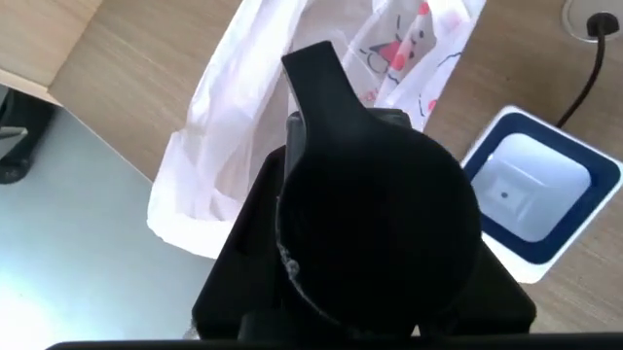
The z-distance from the camera to the point at (30, 127) is 135.0 centimetres.
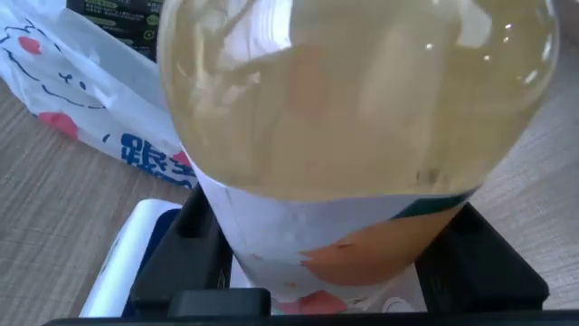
The z-distance from the camera to the point at (113, 229) is 17.0 centimetres.
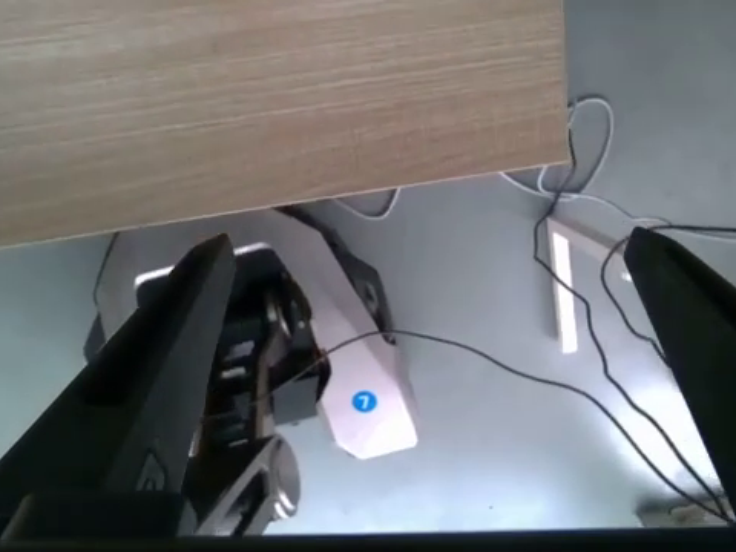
The z-distance from the camera to the point at (555, 374) is 121.8 centimetres.
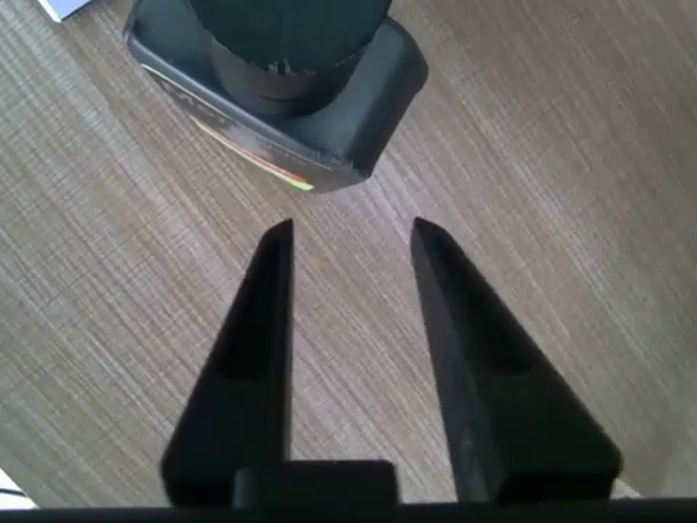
The z-distance from the camera to the point at (675, 392) is 22.5 centimetres.
